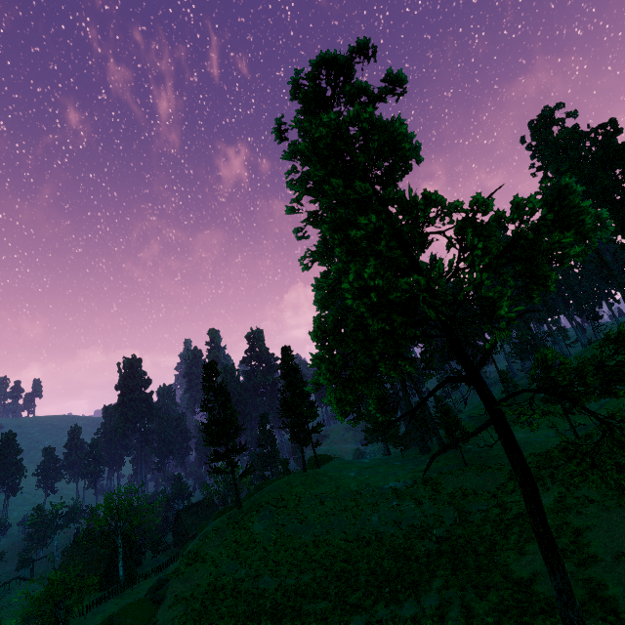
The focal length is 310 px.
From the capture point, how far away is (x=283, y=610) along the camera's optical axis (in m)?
21.2

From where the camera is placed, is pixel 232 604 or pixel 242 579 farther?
pixel 242 579

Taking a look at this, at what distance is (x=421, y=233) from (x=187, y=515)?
82479mm

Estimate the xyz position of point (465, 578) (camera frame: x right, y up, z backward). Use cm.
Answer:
(819, -1426, -1675)

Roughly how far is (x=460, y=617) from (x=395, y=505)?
15.5 metres

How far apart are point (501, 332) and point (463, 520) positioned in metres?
26.2

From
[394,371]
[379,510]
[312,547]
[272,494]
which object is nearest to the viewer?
[394,371]

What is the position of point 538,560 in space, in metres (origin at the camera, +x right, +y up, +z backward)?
(11.69, -12.80, -16.16)

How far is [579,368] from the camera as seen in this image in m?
7.84

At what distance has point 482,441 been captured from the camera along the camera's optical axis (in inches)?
1494

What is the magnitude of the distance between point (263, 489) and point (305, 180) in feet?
123

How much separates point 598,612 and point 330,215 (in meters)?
18.7

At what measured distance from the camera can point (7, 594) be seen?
65.3 meters

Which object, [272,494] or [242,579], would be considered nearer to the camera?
[242,579]

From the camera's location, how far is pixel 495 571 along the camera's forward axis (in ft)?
53.9

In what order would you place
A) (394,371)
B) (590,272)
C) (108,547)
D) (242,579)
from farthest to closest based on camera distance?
(590,272) → (108,547) → (242,579) → (394,371)

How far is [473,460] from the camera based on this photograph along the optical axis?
3322cm

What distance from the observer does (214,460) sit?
1331 inches

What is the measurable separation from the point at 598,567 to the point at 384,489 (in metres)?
20.2

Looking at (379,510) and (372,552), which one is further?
(379,510)

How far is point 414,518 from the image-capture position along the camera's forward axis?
26812mm

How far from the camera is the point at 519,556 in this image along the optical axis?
17.0m

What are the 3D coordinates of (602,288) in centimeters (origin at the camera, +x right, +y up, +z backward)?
(7175, 593, -7744)
